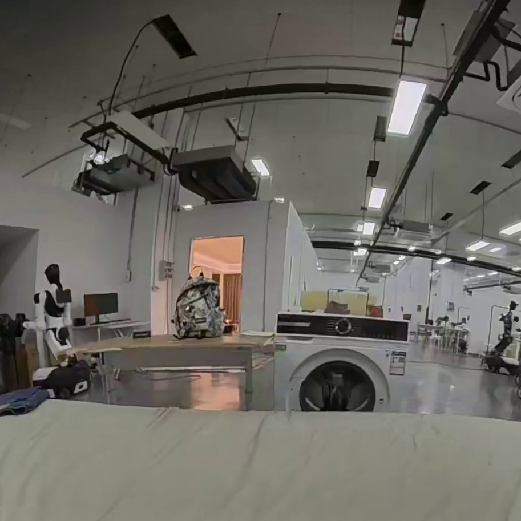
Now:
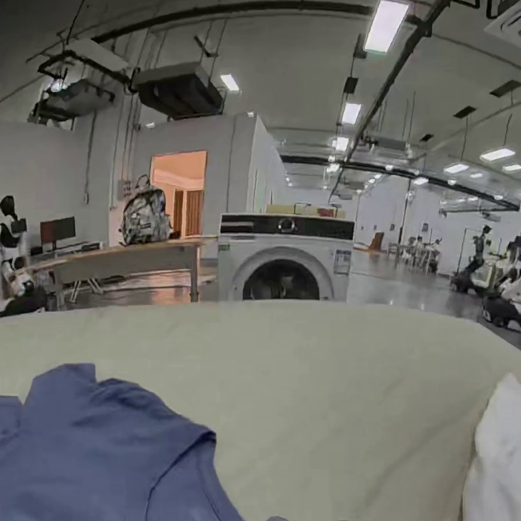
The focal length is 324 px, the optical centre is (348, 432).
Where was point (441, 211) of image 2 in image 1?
[465, 289]
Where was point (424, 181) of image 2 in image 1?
[447, 261]
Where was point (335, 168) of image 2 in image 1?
[362, 252]
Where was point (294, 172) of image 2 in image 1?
[324, 257]
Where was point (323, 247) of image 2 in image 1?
[378, 349]
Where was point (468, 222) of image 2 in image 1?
[494, 299]
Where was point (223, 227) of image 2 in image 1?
[280, 327]
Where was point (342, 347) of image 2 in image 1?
[438, 481]
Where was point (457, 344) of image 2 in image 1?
out of view
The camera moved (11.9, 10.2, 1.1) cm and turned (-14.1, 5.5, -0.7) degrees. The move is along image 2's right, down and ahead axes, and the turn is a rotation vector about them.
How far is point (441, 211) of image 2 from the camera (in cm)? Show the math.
In image 1: (465, 289)
Lens distortion: too large to triangulate
Depth by eye ≈ 598.9 cm
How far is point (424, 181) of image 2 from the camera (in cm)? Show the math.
In image 1: (447, 261)
Lens distortion: too large to triangulate
Depth by eye ≈ 566.3 cm
